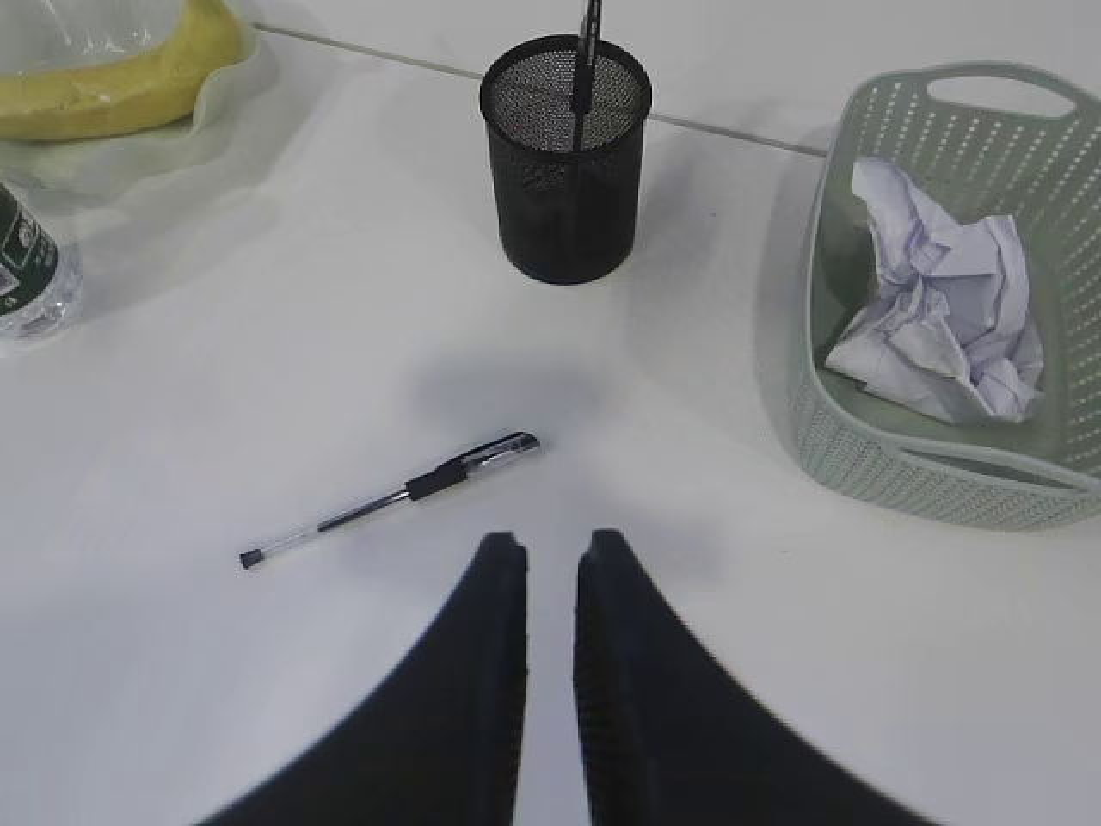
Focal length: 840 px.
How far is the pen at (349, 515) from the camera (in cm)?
39.9
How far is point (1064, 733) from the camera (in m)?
0.352
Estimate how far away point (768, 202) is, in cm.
49.4
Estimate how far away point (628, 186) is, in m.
0.428
